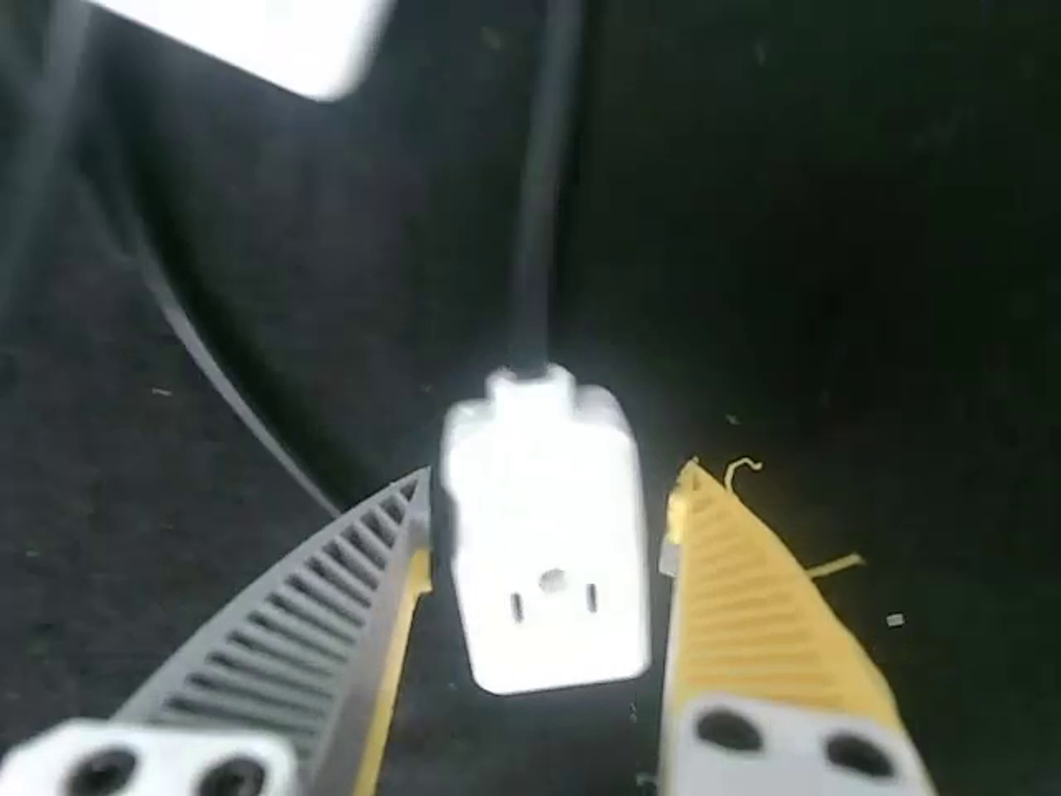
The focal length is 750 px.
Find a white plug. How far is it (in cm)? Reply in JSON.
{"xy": [539, 456], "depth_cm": 10.4}
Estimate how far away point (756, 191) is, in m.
0.109
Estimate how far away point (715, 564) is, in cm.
10.4
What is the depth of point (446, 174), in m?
0.106
